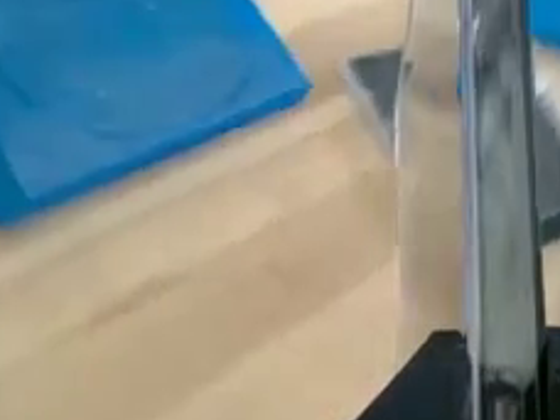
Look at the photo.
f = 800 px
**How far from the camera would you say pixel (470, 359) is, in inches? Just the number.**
4

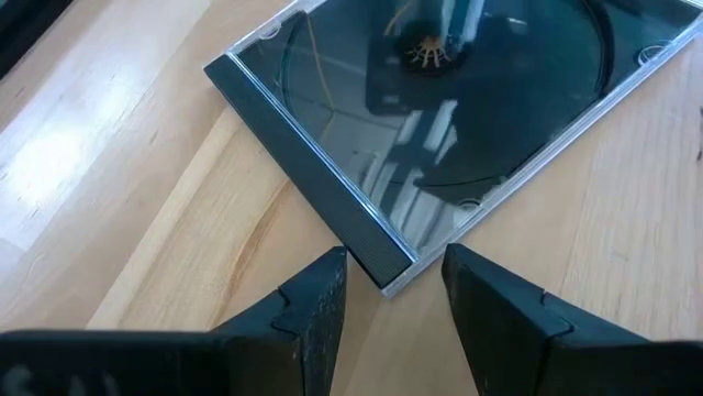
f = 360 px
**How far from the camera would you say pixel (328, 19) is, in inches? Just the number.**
6

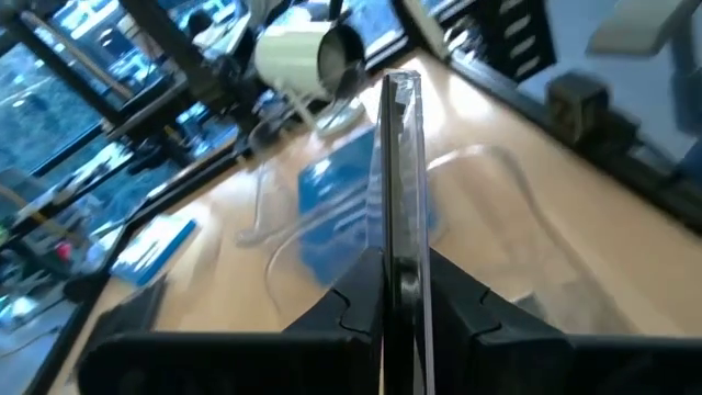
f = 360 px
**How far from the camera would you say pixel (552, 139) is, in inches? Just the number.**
13

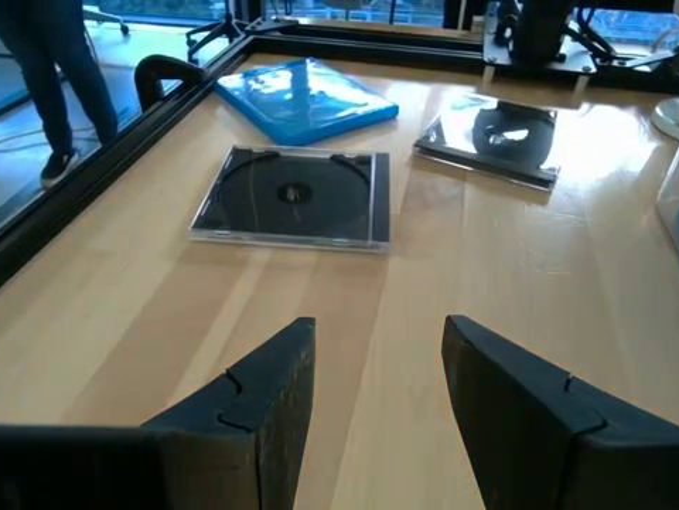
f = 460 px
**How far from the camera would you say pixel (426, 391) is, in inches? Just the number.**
10

